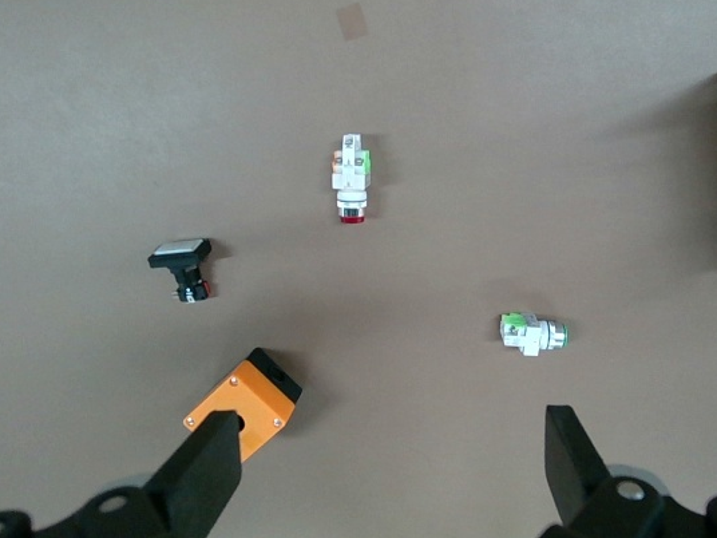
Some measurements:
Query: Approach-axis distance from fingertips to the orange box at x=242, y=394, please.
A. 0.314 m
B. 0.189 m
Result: A
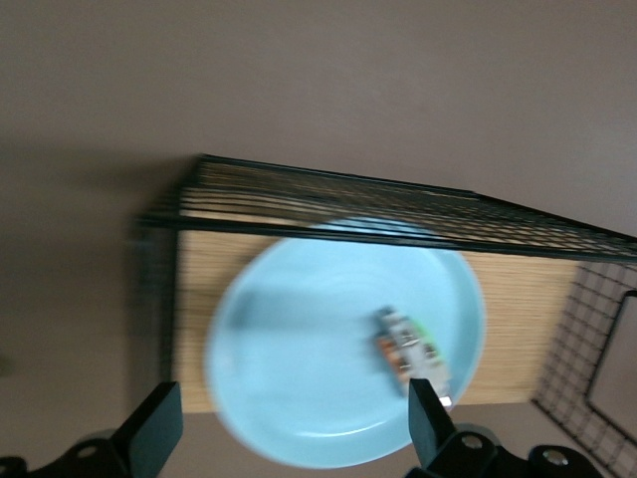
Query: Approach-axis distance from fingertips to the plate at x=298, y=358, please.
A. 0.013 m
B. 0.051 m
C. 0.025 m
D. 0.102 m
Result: D
